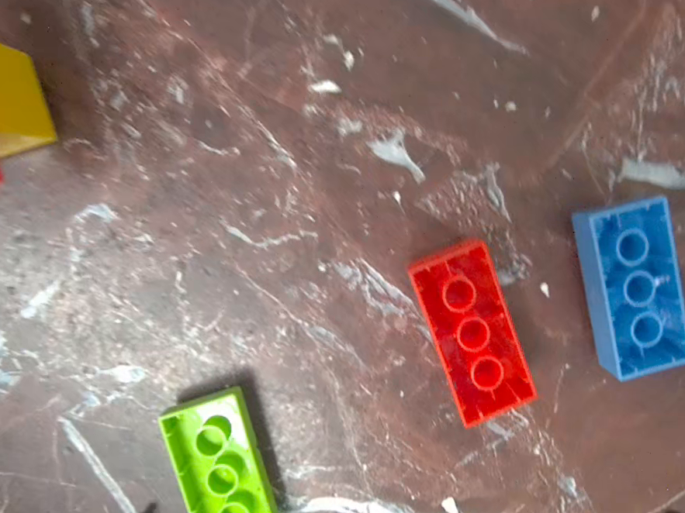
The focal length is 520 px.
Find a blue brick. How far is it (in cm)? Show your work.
Location: (627, 243)
Endpoints: (618, 206), (650, 373)
Size in the image = sqrt((650 - 618)^2 + (373 - 206)^2) = 170 px
Physical size: about 6.6 cm
Distance from the camera = focal length * physical size / size in the image = 520 * 6.6 / 170 = 20.2 cm
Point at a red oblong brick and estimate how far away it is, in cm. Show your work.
Location: (455, 282)
Endpoints: (444, 251), (503, 412)
Size in the image = sqrt((503 - 444)^2 + (412 - 251)^2) = 171 px
Physical size: about 6.6 cm
Distance from the camera = focal length * physical size / size in the image = 520 * 6.6 / 171 = 20.1 cm
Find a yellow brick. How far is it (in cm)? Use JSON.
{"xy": [1, 72], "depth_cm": 18.7}
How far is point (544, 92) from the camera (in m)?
0.224
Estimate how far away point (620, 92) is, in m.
0.226
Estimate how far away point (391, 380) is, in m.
0.231
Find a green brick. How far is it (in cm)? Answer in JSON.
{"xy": [208, 431], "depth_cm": 21.8}
